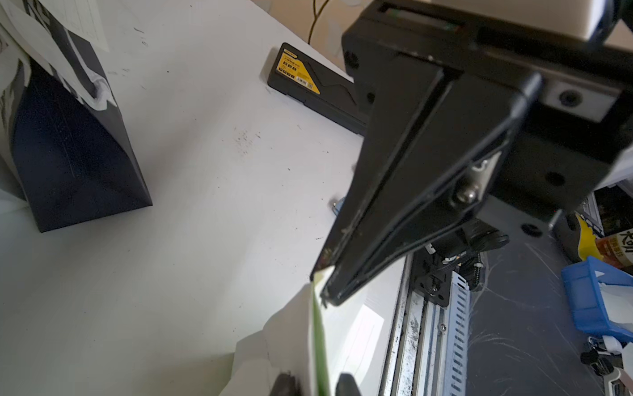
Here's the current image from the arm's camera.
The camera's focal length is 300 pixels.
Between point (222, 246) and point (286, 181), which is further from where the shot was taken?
point (286, 181)

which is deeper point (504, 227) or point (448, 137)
point (504, 227)

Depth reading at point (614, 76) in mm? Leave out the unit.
98

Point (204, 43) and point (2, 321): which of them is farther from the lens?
point (204, 43)

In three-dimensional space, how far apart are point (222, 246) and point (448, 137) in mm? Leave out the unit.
302

